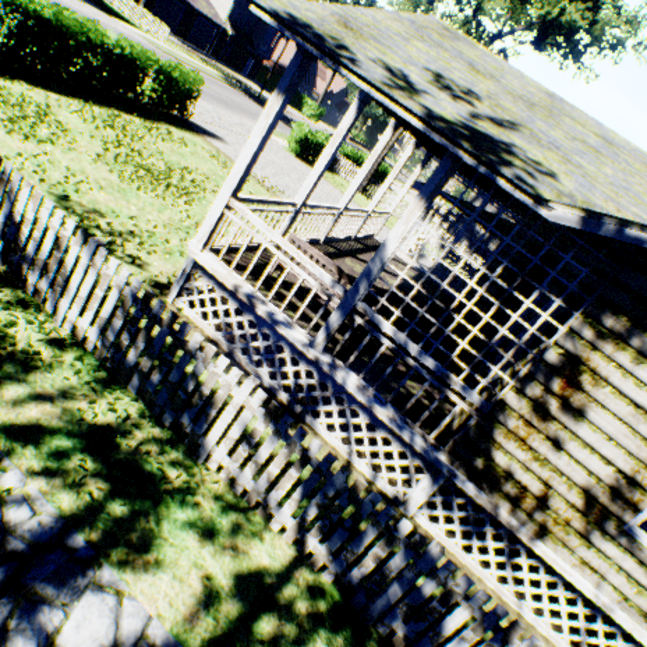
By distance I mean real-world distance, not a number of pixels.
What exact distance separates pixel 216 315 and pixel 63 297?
246cm

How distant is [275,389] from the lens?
282 inches

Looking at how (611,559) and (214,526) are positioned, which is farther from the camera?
(611,559)

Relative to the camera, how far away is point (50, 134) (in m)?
9.98

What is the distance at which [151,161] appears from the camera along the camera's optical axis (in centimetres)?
1238

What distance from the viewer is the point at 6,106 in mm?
9912

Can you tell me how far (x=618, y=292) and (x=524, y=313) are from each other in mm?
4274

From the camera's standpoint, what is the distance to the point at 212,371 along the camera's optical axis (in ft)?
16.4

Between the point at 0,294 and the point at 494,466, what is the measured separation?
21.8ft

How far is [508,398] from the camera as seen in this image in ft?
18.8

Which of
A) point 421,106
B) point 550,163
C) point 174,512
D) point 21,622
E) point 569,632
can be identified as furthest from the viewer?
point 569,632

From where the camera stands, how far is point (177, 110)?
56.5ft

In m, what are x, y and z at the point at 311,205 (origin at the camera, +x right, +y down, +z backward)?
(-0.24, -2.58, -9.55)

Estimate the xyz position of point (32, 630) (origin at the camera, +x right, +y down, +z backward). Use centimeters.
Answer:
(-206, 217, -343)

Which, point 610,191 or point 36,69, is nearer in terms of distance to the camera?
point 610,191

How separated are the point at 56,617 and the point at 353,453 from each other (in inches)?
163

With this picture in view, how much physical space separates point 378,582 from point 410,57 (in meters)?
6.87

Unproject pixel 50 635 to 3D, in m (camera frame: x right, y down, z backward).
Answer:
(-1.95, 2.23, -3.47)

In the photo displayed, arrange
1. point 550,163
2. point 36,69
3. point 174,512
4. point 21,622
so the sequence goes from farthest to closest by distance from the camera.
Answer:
point 36,69
point 550,163
point 174,512
point 21,622

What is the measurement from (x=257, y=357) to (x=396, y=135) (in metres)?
26.2

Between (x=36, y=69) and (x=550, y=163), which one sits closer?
(x=550, y=163)

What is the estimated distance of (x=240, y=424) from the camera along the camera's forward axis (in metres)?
5.01

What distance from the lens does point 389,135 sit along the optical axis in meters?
10.4
